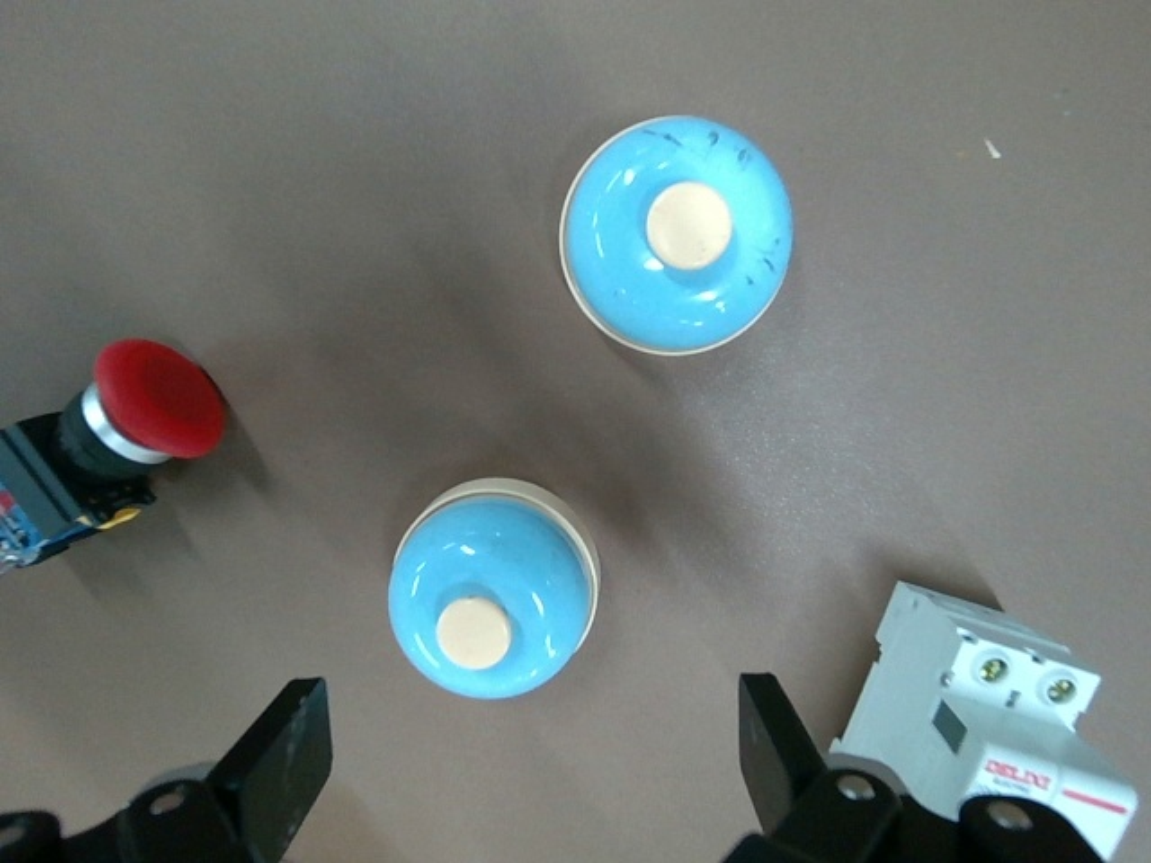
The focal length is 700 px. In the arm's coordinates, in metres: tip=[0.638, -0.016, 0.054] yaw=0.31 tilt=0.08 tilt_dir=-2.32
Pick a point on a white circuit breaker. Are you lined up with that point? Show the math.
White circuit breaker: pixel (973, 700)
Going straight down, the gripper lands at: (545, 641)
Offset right in the image ~ 0.109 m
Offset up in the image ~ -0.010 m
Image right, in the arm's axes = (cos(yaw), sin(yaw)) = (cos(0.31), sin(0.31)) = (0.952, 0.305)
Image up, in the arm's axes = (-sin(yaw), cos(yaw)) = (-0.305, 0.952)
Move = offset right * image right + offset up * image up = 0.109 * (0.952, 0.305) + (-0.010) * (-0.305, 0.952) = (0.107, 0.024) m
Target = tip + move = (0.638, -0.016) + (0.107, 0.024) = (0.745, 0.008) m
Distance to move = sqrt(0.107**2 + 0.024**2) = 0.110 m
Lined up (within 0.02 m)? 0.110 >= 0.02, so no
